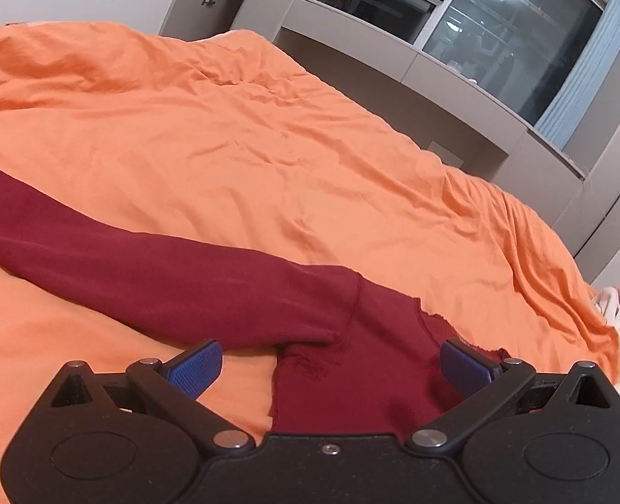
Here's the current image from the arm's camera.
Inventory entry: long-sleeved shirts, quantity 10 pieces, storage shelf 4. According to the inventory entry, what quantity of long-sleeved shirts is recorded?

10 pieces

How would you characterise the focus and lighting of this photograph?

The scene is evenly lit and reasonably clear, though the image is slightly soft.

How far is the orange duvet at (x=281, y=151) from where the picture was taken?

68.0 cm

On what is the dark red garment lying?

On the orange bedding

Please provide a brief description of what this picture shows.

A gripper with two dark jaws is positioned before a dark red long-sleeved garment spread out on bright bedding, with grey cabinetry and a window in the background.

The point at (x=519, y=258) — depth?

74.7 cm

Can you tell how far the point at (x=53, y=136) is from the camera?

31.9 cm

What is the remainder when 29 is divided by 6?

The remainder is 5.

